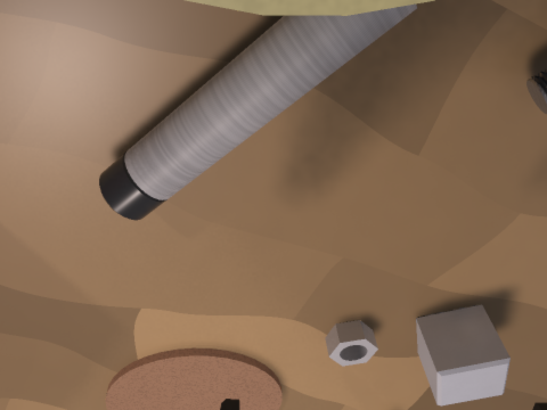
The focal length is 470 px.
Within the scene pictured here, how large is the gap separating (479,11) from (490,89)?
0.025 m

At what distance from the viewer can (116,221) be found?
161mm

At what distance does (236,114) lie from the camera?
0.118 metres

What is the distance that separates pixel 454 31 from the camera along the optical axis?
0.422ft

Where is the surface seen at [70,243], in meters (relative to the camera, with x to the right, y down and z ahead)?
(-0.073, 0.014, 0.166)

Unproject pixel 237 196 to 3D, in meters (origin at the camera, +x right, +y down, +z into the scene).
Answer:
(-0.012, -0.003, 0.159)

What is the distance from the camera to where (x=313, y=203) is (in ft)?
0.538

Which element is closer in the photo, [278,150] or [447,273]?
[278,150]

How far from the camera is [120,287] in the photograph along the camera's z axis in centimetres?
18.3

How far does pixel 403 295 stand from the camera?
202 millimetres

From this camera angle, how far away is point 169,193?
134mm

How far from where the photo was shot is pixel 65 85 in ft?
0.421

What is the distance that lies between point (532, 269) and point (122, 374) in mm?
188

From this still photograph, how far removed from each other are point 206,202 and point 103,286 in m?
0.060

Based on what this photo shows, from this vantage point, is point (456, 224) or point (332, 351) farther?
point (332, 351)

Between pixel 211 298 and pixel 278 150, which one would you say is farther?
pixel 211 298

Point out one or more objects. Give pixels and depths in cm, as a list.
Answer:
- marker (238,104): 11.7 cm
- coaster (194,382): 22.5 cm
- cube (462,354): 19.4 cm
- nut (348,337): 20.5 cm
